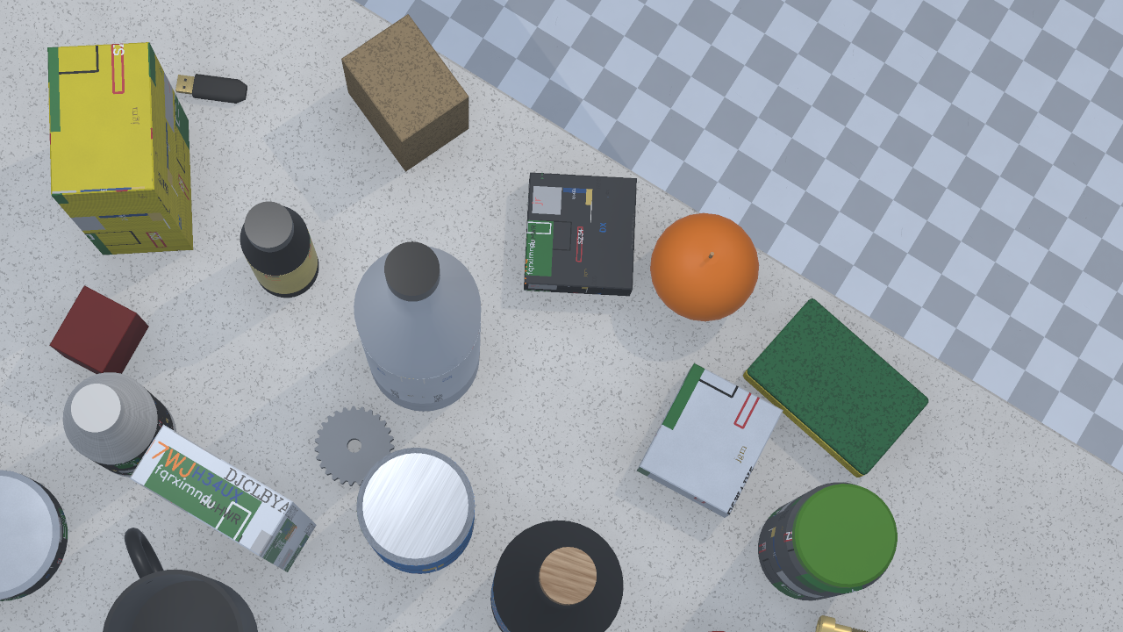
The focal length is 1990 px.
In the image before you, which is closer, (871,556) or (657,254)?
(871,556)

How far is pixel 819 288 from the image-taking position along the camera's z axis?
139.2 cm

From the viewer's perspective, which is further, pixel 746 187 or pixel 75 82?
pixel 746 187

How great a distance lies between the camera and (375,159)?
54.87 inches

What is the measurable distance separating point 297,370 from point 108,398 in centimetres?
17.9

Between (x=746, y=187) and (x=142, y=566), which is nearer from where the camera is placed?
(x=142, y=566)

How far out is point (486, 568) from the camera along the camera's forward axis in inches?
53.00

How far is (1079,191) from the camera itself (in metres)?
2.382

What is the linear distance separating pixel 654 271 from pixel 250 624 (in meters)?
0.355

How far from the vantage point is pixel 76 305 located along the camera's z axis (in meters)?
1.313

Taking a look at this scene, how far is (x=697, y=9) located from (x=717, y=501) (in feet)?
3.868

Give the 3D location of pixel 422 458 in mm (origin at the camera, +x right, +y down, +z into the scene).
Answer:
(-87, 90, 1247)

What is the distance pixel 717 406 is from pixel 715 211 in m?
1.033

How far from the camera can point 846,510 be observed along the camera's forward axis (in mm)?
1216

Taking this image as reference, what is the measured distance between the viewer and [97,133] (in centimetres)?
120.9

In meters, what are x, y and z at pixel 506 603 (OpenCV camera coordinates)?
(-0.032, 0.166, 1.146)

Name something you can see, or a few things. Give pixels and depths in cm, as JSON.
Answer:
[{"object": "box", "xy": [406, 92], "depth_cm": 132.0}, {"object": "bottle", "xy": [419, 326], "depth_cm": 114.1}]

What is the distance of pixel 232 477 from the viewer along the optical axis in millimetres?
1166
